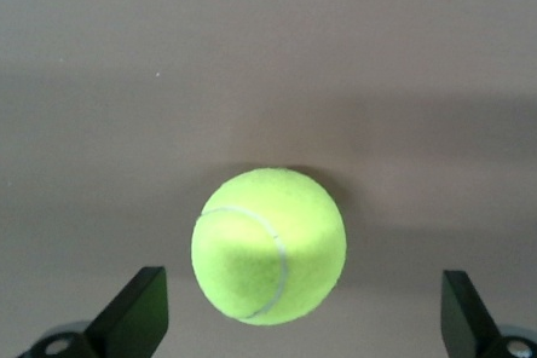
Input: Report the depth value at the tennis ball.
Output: Depth: 17.3 centimeters.
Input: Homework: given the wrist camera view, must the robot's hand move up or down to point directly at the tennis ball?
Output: Looks like up.
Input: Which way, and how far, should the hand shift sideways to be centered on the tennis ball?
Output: Approximately 1.5 centimeters left.
